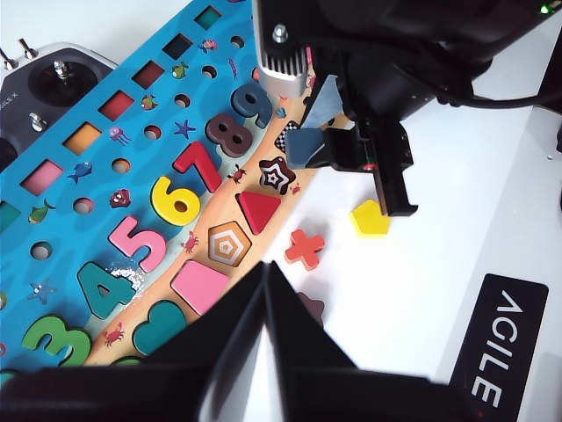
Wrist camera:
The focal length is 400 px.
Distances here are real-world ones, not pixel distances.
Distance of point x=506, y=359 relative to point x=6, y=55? 55.3cm
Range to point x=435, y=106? 46.9cm
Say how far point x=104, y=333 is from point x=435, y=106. 41.2cm
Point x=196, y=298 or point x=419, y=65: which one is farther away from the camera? point x=196, y=298
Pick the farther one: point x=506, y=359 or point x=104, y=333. point x=506, y=359
